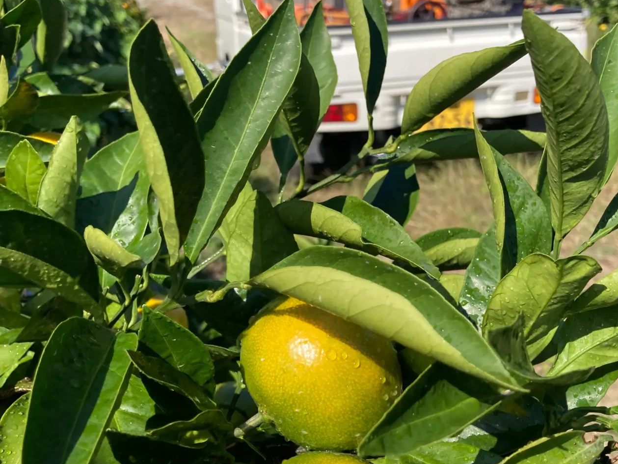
If I'm looking through this camera, how far away is the truck bed at [437, 48]? In meters, please. Roughly is fine. Just the number.

4.6

